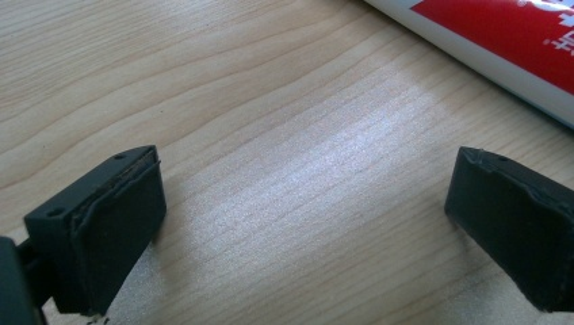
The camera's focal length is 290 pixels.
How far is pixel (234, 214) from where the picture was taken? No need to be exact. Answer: About 10 centimeters.
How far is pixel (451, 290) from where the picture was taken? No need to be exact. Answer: About 9 centimeters.
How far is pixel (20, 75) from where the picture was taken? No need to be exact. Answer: About 12 centimeters.
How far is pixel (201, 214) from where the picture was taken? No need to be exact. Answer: About 10 centimeters.
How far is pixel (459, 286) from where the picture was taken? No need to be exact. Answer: About 9 centimeters.
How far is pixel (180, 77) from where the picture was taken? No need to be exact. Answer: About 12 centimeters.
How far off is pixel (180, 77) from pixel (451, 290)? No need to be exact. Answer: About 12 centimeters.
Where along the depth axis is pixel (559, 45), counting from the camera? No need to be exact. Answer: About 9 centimeters.
